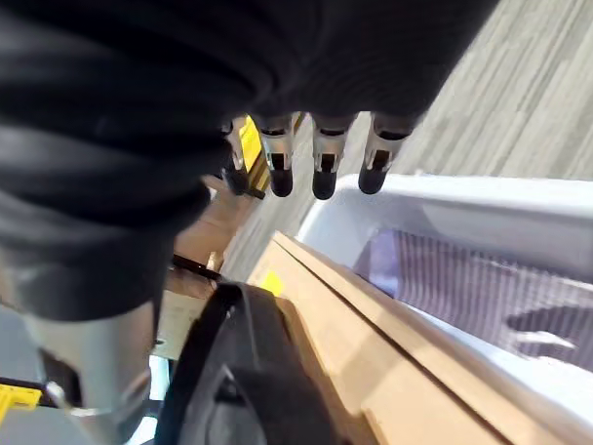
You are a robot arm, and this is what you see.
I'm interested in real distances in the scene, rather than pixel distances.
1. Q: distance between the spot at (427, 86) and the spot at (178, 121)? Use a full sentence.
A string stretched from the spot at (427, 86) to the spot at (178, 121) would measure 0.067 metres.
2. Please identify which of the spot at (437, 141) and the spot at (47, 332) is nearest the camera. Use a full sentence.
Of the two, the spot at (437, 141) and the spot at (47, 332), the one nearest the camera is the spot at (47, 332).
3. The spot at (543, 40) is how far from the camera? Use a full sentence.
Along the camera's viewing axis, the spot at (543, 40) is 0.774 metres out.
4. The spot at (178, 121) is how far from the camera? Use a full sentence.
The photo places the spot at (178, 121) at a depth of 0.052 metres.
